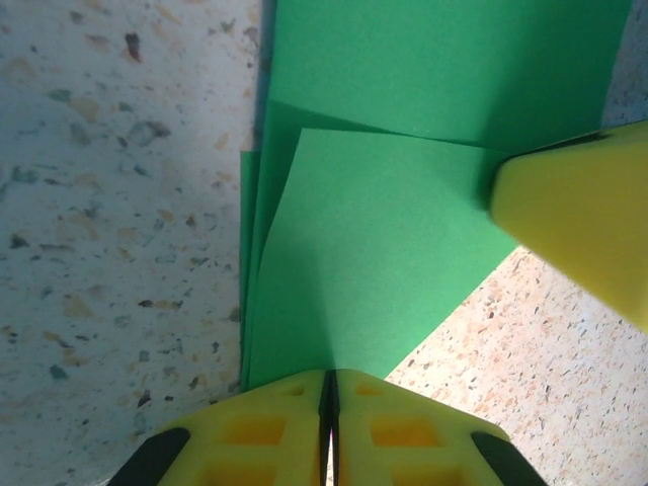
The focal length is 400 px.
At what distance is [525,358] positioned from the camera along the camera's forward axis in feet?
0.439

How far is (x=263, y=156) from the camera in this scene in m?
0.070

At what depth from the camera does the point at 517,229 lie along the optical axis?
8.5 centimetres

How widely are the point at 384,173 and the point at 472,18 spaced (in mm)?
37

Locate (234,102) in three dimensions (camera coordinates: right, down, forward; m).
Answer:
(-0.015, -0.023, 0.065)

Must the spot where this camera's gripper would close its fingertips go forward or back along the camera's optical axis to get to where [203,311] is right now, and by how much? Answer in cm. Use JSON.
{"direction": "back", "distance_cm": 2.0}

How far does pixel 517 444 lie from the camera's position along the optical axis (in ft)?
0.495

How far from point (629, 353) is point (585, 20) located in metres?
0.149

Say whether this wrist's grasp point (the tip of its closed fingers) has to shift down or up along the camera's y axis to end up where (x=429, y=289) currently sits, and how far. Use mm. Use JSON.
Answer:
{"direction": "up", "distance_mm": 23}

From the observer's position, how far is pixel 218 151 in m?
0.066

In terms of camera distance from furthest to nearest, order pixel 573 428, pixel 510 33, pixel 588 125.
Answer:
pixel 573 428, pixel 588 125, pixel 510 33

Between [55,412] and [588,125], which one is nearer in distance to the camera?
[55,412]

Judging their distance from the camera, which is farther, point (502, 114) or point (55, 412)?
point (502, 114)

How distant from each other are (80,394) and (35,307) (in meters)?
0.018

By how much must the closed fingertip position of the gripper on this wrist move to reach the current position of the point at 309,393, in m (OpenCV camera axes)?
(-0.004, -0.005, -0.018)

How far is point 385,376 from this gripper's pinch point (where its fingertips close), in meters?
0.017

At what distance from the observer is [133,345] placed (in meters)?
0.069

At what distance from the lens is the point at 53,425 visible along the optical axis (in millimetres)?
67

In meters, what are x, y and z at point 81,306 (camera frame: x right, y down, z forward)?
(-0.039, 0.010, 0.063)

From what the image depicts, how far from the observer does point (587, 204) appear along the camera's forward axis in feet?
0.234

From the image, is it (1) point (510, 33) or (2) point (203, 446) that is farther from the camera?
(1) point (510, 33)

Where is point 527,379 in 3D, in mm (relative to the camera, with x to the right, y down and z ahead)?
(72, 48, 138)

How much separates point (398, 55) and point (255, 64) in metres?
0.029

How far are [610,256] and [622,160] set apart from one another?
17mm

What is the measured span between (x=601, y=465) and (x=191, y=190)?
24.7 cm

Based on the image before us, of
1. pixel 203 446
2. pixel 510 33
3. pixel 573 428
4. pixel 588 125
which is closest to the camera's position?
pixel 203 446

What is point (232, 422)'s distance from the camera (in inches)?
2.61
